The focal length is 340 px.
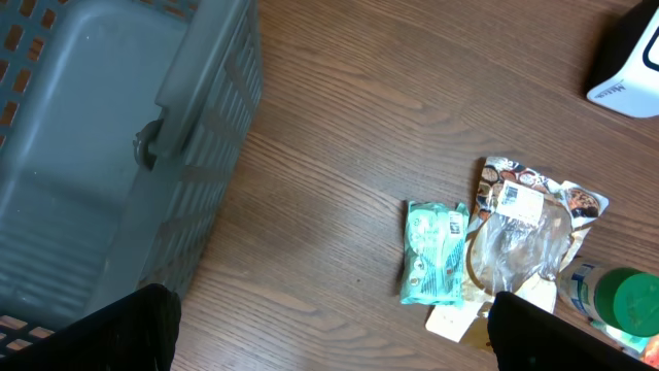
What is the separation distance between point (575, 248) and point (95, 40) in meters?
0.62

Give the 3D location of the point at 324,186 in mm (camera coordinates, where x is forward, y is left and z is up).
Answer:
(409, 7, 1)

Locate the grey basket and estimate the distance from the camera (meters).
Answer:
(104, 155), 0.374 meters

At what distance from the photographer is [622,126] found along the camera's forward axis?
42.8cm

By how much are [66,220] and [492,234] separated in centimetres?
48.6

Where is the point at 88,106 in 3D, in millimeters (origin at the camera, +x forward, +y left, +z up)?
(374, 274, 90)

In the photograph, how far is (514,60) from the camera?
424 millimetres

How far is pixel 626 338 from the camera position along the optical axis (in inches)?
15.56

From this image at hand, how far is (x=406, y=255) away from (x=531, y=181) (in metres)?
0.17

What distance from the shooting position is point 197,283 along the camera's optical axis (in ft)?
1.31

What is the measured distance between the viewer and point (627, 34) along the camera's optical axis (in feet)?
1.26

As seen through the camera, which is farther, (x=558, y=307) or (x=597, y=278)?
(x=558, y=307)

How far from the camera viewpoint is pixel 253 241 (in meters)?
0.40

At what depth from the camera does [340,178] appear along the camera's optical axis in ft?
1.34

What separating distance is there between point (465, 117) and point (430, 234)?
0.15m

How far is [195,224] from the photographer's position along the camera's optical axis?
291mm

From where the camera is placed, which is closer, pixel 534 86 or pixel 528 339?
pixel 528 339

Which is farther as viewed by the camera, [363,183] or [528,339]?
[363,183]
